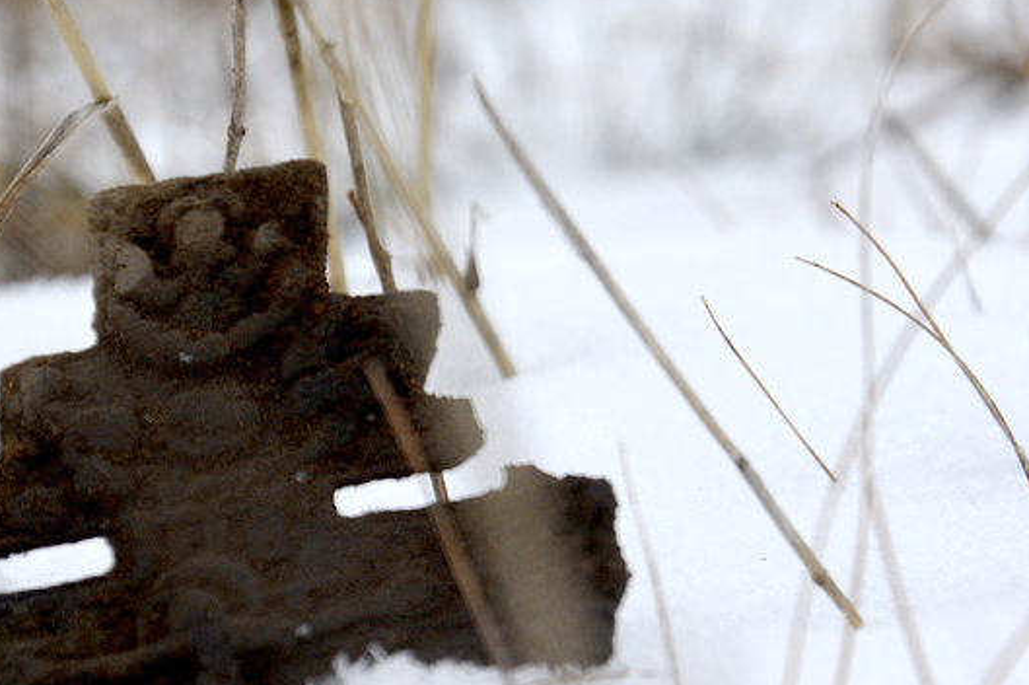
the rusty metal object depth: 23.4 cm
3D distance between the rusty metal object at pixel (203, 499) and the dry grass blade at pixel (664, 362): 5.5 cm
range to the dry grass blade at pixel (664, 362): 23.0 cm
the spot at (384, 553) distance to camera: 23.4 cm
